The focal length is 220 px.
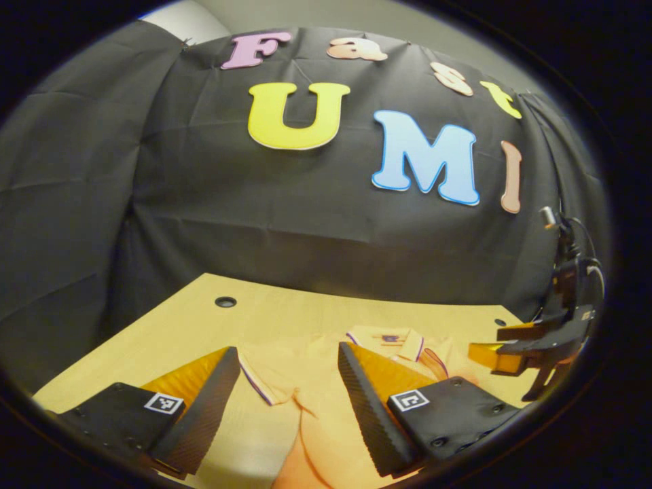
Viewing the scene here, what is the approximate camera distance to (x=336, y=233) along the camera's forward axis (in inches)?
26.10

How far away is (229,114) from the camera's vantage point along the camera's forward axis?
607 millimetres

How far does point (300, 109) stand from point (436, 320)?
894mm

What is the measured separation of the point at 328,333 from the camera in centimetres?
45.4

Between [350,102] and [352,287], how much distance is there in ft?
2.360

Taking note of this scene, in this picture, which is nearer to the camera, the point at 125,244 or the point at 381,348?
the point at 381,348

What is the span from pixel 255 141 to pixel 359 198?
0.408m

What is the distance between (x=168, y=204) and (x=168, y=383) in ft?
2.703

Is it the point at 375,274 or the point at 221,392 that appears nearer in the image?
the point at 221,392

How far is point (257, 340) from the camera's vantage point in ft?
1.261

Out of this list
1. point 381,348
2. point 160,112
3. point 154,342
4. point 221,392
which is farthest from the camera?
point 160,112

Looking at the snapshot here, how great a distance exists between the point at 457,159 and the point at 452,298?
1.820 feet

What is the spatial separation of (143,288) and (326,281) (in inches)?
32.58

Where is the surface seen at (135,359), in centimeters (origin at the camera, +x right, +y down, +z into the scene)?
(-30.7, 22.3, 20.5)

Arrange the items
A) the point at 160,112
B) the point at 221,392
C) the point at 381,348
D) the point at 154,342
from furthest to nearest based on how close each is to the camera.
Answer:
the point at 160,112
the point at 381,348
the point at 154,342
the point at 221,392

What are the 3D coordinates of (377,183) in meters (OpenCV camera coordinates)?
(0.167, -0.215, 0.640)

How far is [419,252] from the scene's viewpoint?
0.663 metres

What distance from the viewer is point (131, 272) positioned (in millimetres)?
691

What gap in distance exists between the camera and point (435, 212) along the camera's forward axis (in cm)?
64.1

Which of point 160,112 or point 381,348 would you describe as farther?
point 160,112

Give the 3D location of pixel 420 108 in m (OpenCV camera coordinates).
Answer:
(0.377, -0.556, 0.589)

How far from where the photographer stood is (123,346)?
0.215 metres

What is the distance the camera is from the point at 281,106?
0.614 meters
